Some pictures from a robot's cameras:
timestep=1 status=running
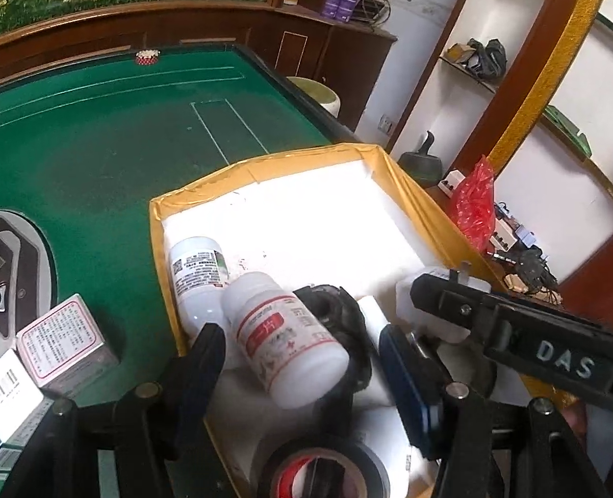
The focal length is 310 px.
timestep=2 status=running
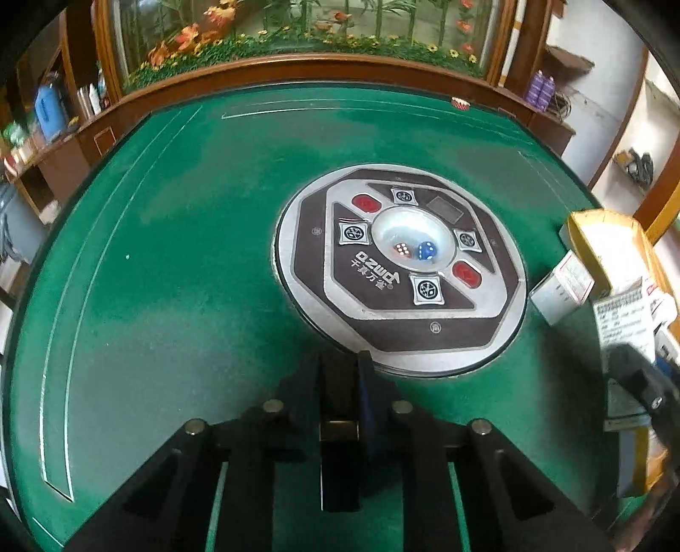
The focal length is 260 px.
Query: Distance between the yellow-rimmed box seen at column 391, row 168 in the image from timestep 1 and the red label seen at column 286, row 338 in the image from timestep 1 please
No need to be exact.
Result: That's roughly 7 in.
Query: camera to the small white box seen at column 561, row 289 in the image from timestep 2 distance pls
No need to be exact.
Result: Maybe 5 in.
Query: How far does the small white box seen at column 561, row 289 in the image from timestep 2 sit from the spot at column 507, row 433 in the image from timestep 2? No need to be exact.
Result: Looks like 4 in.
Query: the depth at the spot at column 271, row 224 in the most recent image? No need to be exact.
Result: The camera is 7 in from the spot at column 271, row 224 in the most recent image.
